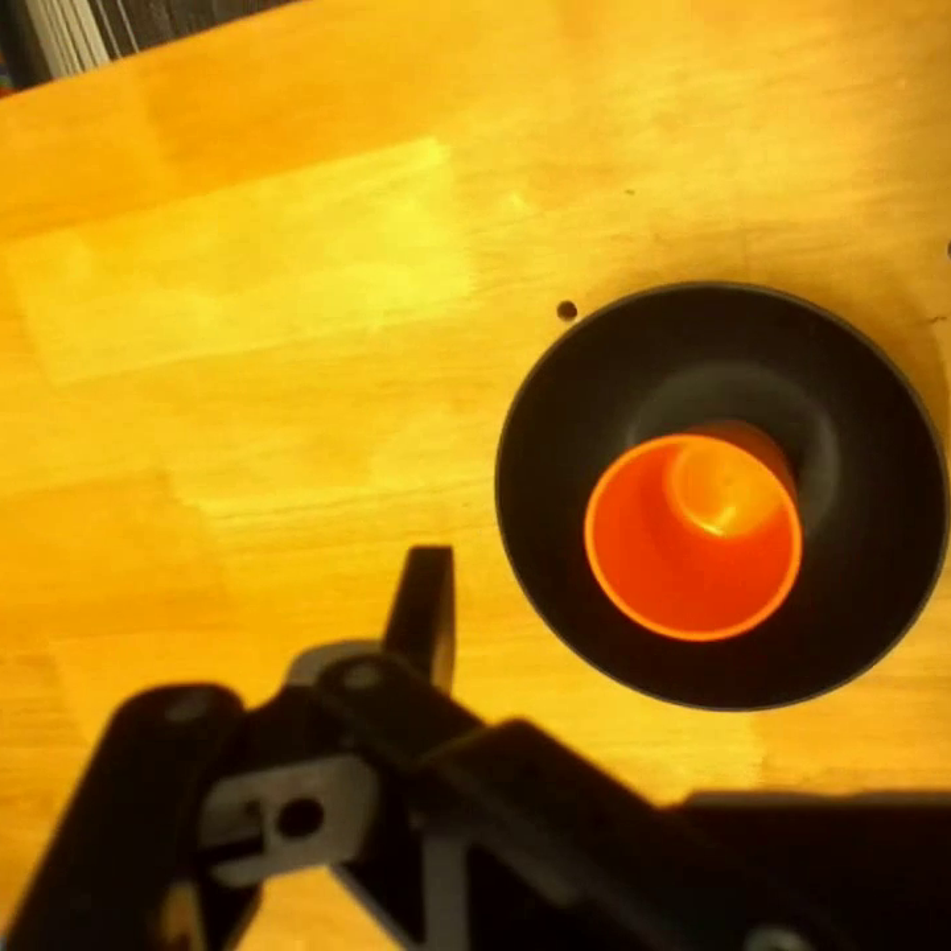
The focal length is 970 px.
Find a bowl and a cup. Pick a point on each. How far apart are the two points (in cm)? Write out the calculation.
Bowl: at (872, 568), depth ≈ 39.4 cm
Cup: at (687, 555), depth ≈ 39.5 cm
Offset in the image plane ≈ 7.5 cm
Depth offset = 39.5 - 39.4 = 0.1 cm
Distance = √(offset in the image plane² + depth offset²) = √(7.5² + 0.1²) = 7.5 cm
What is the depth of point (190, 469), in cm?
53.9
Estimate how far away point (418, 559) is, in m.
0.151
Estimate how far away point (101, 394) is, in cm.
54.3
